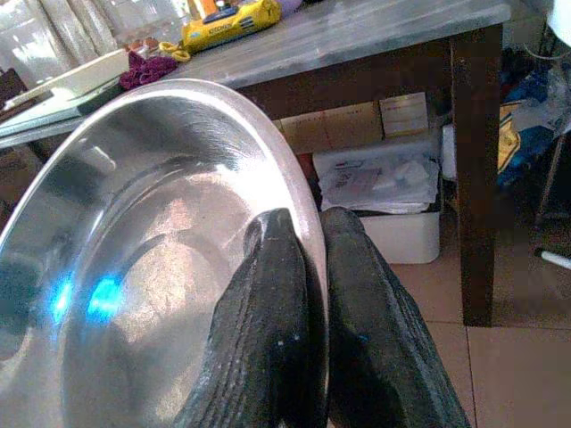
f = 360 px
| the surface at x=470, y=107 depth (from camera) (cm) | 52 |
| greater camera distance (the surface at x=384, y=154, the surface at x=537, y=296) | surface at x=384, y=154 |
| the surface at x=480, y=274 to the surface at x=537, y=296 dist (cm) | 24 |
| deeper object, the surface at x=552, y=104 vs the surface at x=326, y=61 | surface at x=552, y=104 |
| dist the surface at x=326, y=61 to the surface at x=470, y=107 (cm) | 22 |
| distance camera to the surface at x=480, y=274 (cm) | 74 |
